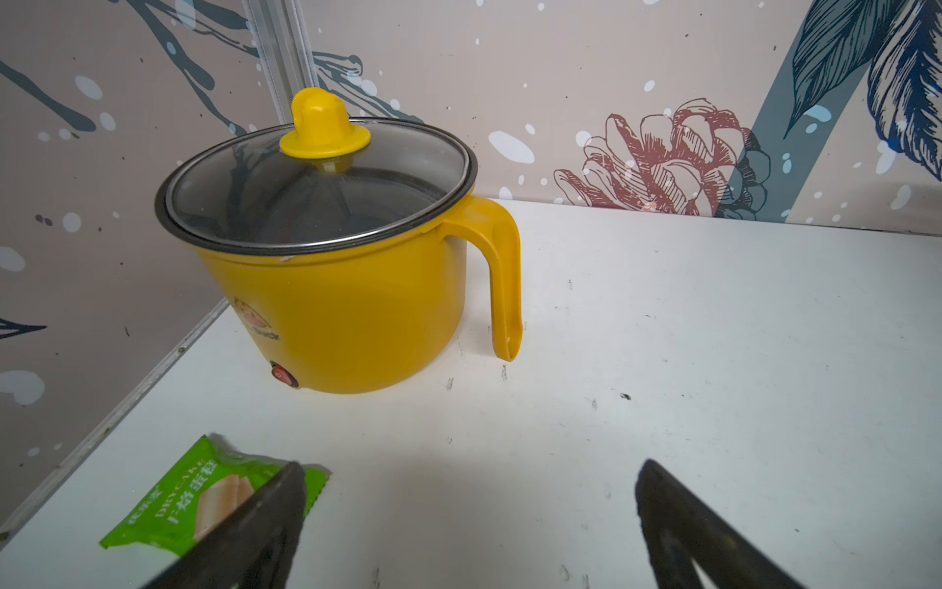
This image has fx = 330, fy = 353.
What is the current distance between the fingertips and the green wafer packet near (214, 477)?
0.16 m

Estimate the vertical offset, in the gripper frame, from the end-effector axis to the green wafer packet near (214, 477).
0.07 m down

